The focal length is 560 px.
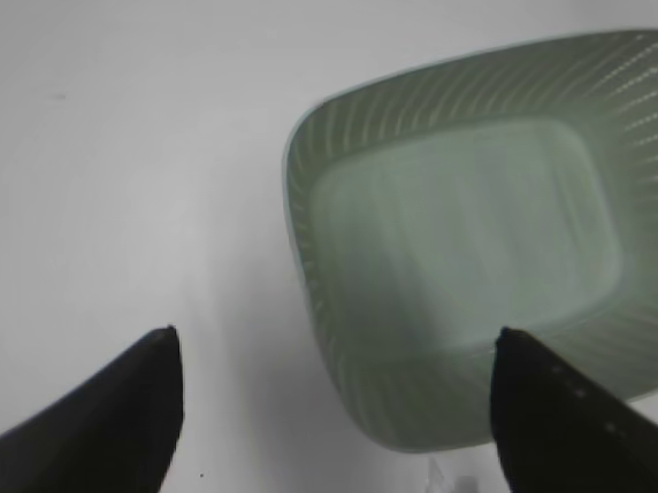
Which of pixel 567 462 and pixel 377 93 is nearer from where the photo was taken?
pixel 567 462

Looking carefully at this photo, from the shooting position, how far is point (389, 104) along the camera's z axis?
1.003ft

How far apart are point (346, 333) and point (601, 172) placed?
0.187 metres

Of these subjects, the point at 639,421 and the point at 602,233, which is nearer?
the point at 639,421

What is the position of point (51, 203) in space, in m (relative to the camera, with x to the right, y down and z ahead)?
(-0.151, -0.023, 0.308)

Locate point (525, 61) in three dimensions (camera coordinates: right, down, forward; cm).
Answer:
(10.4, -9.8, 29.9)

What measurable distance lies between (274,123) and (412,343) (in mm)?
150

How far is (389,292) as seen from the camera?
33.2cm

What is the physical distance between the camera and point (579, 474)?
0.084 meters

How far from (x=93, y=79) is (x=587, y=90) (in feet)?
0.939

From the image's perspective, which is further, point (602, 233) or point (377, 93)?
point (602, 233)

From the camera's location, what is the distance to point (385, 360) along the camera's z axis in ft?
1.061

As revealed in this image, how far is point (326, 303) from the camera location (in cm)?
32.3

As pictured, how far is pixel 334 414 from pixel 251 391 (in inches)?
1.92

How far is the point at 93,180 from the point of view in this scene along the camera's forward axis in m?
0.312

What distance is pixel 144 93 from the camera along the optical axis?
0.321m

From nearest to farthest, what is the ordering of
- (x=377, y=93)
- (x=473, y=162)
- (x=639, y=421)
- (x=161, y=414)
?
(x=639, y=421)
(x=161, y=414)
(x=377, y=93)
(x=473, y=162)

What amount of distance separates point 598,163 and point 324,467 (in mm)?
245

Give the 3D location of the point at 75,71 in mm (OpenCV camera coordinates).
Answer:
(-144, -99, 317)

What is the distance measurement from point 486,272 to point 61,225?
0.243 metres

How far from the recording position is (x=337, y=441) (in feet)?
1.063

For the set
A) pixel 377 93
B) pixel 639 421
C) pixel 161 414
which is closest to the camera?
pixel 639 421

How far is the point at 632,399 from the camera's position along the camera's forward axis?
0.272 m
